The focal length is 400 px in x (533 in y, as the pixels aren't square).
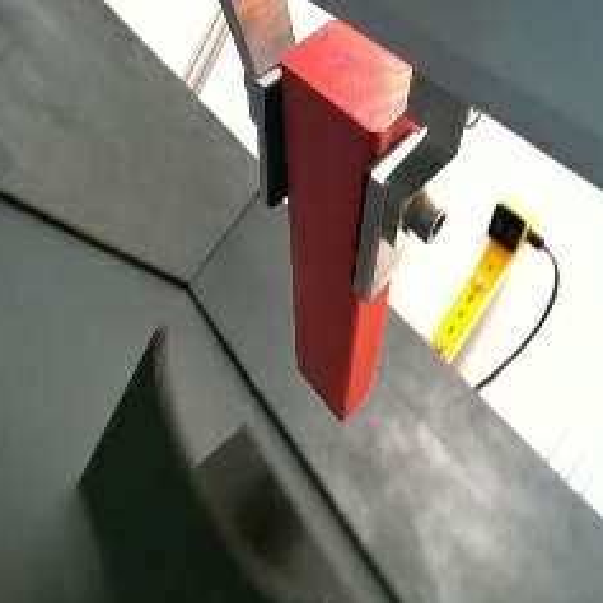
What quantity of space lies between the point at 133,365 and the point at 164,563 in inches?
6.83

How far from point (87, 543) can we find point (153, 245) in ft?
1.100

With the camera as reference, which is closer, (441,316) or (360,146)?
(360,146)

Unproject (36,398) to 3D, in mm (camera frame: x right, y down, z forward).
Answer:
(-147, 40, 218)

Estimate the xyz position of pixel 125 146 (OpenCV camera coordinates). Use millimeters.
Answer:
(-199, -132, 451)

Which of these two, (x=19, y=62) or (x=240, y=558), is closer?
(x=240, y=558)

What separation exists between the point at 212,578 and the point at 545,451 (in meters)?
0.476

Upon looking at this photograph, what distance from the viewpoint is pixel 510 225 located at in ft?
1.621

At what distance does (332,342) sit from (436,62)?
125mm

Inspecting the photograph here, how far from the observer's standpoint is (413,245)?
600mm

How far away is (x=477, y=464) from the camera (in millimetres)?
391

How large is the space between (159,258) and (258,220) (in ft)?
0.569

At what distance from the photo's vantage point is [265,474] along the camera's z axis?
10.10 inches

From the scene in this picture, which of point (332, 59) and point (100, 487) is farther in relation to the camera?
point (100, 487)

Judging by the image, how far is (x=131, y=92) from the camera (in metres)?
0.462

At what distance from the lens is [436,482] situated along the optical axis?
0.378 m

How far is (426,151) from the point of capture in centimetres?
11.1

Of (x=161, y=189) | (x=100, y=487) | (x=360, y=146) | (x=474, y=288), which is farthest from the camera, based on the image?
(x=474, y=288)

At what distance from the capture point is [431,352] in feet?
1.554

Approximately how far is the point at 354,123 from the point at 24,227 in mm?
344

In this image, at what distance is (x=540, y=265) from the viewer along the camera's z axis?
536 millimetres

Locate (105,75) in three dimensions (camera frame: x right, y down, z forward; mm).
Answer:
(-215, -187, 436)

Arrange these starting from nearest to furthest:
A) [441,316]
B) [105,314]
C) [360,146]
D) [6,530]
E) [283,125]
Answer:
[360,146] → [283,125] → [6,530] → [105,314] → [441,316]
